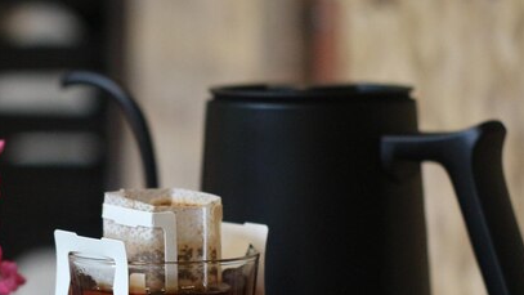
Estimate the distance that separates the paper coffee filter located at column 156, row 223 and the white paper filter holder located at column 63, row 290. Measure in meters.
around 0.065 m

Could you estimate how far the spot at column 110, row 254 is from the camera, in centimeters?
around 90.2 cm

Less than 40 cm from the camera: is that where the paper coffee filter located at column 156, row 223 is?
no

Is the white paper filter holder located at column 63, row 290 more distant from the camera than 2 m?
no

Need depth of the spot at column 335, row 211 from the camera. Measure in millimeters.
around 1008 mm

